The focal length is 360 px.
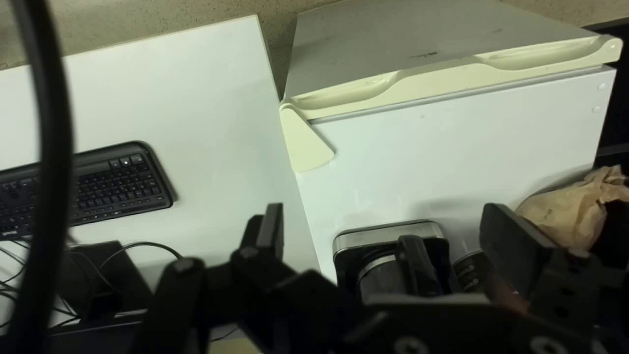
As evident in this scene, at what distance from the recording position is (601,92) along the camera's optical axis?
0.50 m

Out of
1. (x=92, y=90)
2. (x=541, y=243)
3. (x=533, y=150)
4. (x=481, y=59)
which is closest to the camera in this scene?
(x=541, y=243)

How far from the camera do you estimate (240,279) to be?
0.358ft

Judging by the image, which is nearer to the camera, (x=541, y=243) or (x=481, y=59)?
(x=541, y=243)

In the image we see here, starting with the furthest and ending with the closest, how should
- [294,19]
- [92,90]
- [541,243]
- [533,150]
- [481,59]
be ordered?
[294,19] → [92,90] → [533,150] → [481,59] → [541,243]

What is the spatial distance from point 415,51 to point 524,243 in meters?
0.52

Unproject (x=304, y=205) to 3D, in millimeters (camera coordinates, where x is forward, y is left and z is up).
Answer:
(653, 18, -51)

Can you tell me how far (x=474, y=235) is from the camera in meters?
0.68

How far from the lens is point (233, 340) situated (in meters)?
0.95

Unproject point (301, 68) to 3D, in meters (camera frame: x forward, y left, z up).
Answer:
(0.655, 0.023, 0.198)

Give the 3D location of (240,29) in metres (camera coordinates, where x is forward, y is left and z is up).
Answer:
(0.620, 0.129, 0.255)

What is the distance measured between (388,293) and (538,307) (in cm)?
50.5

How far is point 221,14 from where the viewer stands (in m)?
1.26

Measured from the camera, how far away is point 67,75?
66.8 centimetres

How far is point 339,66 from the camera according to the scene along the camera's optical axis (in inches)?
24.01

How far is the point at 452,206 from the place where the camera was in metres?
0.64

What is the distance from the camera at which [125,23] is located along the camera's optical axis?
1287 mm

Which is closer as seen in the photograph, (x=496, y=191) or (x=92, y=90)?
(x=496, y=191)

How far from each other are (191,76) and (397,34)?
1.316ft

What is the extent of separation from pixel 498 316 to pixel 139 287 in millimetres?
1051

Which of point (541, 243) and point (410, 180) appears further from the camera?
point (410, 180)

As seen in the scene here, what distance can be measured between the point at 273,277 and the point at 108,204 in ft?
2.74

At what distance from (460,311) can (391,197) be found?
54.7 cm
